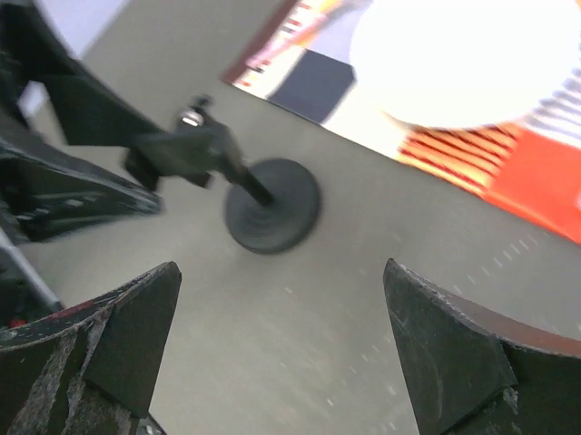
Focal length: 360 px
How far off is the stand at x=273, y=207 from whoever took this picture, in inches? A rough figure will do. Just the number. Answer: 15
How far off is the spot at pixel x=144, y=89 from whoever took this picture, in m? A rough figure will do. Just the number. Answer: 0.53
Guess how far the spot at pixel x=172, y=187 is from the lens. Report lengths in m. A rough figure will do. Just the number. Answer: 0.46
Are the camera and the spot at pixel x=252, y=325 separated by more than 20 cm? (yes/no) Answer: yes
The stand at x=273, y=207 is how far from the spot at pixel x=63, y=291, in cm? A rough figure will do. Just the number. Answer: 30
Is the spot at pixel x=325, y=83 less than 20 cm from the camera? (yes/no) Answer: no
